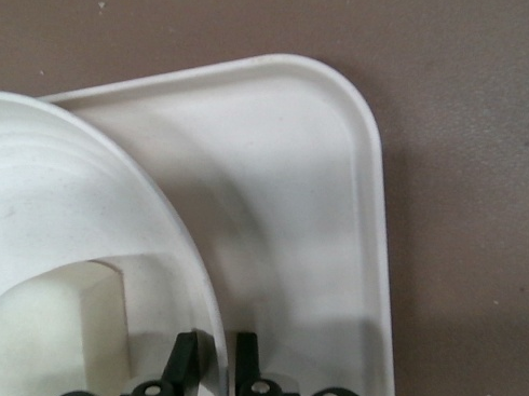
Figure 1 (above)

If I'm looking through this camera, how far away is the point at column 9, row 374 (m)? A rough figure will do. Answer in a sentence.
The point at column 9, row 374 sits about 0.14 m away.

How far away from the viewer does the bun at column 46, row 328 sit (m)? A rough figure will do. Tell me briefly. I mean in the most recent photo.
Roughly 0.14 m from the viewpoint.

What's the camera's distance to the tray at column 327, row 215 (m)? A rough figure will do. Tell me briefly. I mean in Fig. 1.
Close to 0.15 m.

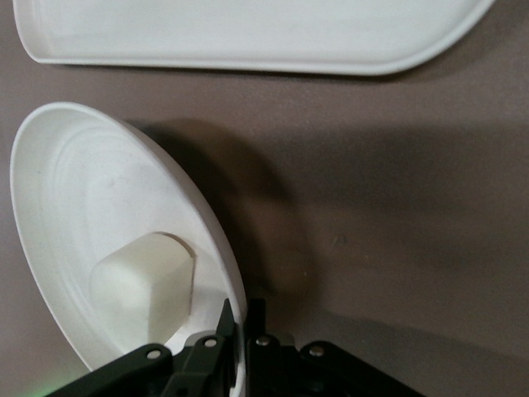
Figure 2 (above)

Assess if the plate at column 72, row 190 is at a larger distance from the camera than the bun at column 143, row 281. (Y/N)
Y

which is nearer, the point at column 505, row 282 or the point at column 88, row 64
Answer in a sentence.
The point at column 505, row 282 sits closer.

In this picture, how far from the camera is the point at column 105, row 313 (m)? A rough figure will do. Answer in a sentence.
It's roughly 0.15 m from the lens.

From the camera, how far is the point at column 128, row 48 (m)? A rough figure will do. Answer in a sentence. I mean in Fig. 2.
It's roughly 0.19 m from the lens.

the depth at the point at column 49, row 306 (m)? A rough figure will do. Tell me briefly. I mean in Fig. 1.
Depth: 0.14 m.

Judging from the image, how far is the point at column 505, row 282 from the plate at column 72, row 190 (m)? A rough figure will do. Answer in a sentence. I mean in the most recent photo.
The distance is about 0.23 m.

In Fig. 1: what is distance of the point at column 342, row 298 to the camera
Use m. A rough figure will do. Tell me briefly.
0.15 m.

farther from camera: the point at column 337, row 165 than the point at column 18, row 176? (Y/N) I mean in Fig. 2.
N

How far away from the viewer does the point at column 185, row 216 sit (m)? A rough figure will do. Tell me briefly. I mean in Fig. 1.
Close to 0.16 m.

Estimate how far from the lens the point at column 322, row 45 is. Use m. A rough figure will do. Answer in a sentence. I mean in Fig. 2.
The camera is 0.12 m from the point at column 322, row 45.

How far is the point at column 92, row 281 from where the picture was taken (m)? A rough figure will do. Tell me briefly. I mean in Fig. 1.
Maybe 0.15 m.

